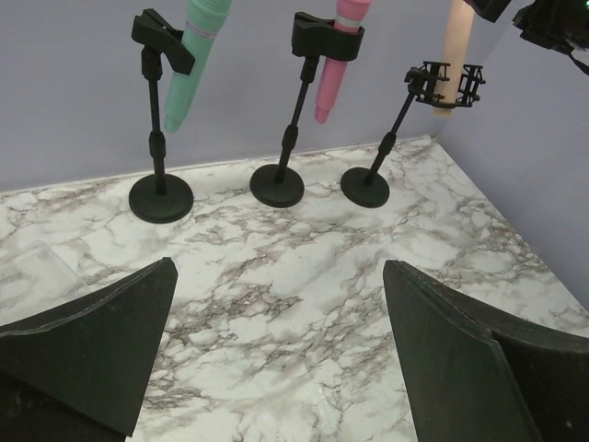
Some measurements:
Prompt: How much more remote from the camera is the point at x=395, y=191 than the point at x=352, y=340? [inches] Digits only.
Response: 9.5

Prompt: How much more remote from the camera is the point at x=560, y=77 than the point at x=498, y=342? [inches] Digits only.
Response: 25.5

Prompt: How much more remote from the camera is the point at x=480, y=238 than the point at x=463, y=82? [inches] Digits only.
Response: 8.8

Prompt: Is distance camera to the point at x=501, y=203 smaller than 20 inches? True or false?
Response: False

